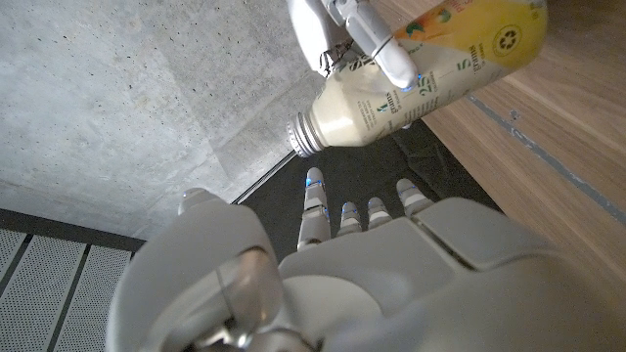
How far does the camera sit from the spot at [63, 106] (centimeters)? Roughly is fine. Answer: 71 cm
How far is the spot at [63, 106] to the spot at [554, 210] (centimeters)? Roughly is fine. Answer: 125 cm
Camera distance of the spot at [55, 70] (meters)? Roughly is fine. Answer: 0.64 m
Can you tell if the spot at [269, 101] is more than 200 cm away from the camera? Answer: no
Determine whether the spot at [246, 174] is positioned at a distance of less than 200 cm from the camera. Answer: yes
